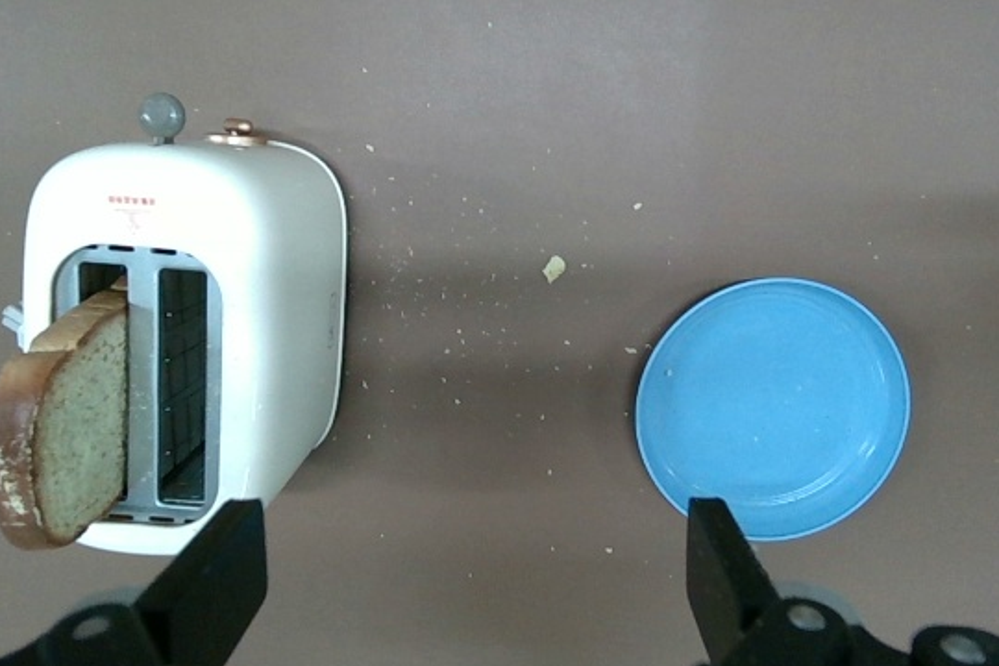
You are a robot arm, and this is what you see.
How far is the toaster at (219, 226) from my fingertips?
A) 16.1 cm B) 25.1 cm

B) 25.1 cm

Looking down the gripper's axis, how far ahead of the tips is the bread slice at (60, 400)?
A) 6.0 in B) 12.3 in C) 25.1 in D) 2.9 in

A) 6.0 in

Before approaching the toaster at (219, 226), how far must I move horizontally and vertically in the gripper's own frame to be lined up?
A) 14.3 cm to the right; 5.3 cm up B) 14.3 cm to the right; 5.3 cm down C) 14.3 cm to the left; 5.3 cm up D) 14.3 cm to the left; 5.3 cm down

C) 14.3 cm to the left; 5.3 cm up

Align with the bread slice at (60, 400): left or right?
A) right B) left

B) left

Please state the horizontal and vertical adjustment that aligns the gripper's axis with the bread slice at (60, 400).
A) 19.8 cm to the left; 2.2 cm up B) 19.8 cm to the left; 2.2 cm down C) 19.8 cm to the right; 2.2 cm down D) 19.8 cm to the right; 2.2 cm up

B) 19.8 cm to the left; 2.2 cm down

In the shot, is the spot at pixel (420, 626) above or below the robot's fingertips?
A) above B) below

B) below

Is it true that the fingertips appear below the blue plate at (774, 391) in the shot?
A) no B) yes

B) yes

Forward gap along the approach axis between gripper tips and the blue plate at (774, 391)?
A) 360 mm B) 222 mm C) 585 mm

A) 360 mm

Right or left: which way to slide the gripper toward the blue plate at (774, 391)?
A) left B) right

B) right

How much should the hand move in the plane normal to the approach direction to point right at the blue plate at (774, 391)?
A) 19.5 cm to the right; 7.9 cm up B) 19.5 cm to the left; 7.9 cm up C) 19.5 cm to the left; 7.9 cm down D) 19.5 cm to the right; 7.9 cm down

D) 19.5 cm to the right; 7.9 cm down

